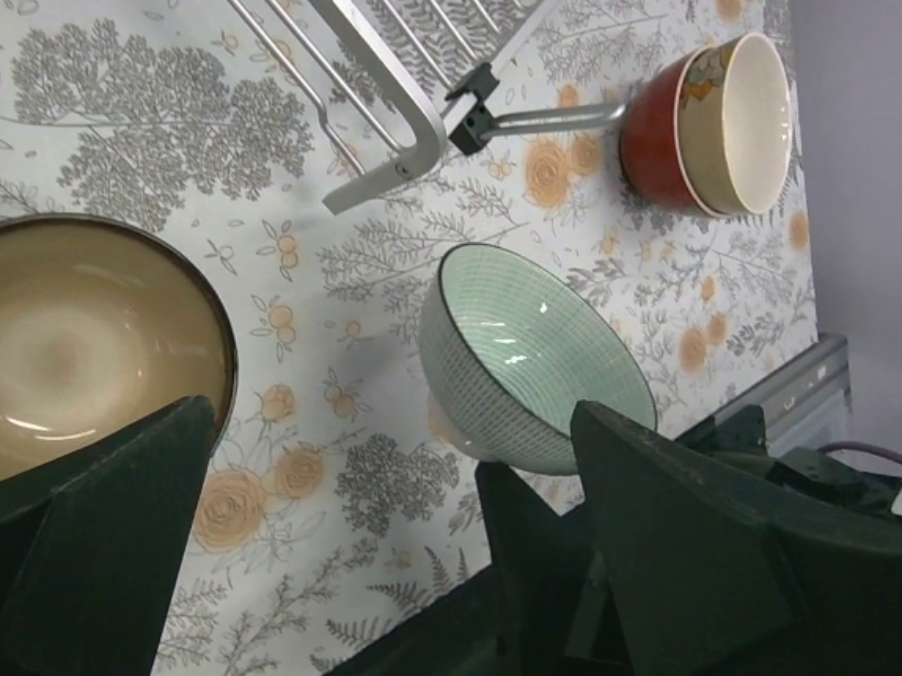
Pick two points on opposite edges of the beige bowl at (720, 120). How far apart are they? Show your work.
True size ~ 10.5 cm
Edges: (730, 41), (740, 213)
Size in the image = sqrt((740 - 730)**2 + (213 - 41)**2) = 172 px
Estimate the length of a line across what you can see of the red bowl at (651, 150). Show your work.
True size ~ 9.2 cm
Edges: (658, 74), (673, 210)
Size in the image = sqrt((673 - 658)**2 + (210 - 74)**2) = 137 px
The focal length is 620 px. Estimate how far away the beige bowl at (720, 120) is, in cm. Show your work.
Depth = focal length * true size / size in the image = 620 * 10.5 / 172 = 37.8 cm
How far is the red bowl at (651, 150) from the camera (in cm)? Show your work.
Depth = focal length * true size / size in the image = 620 * 9.2 / 137 = 41.6 cm
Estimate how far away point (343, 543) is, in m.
0.34
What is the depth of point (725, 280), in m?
0.54
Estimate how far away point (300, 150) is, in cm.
31.4
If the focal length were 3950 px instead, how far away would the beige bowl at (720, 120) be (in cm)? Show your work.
Depth = focal length * true size / size in the image = 3950 * 10.5 / 172 = 241.1 cm
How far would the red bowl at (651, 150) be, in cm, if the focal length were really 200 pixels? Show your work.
Depth = focal length * true size / size in the image = 200 * 9.2 / 137 = 13.4 cm
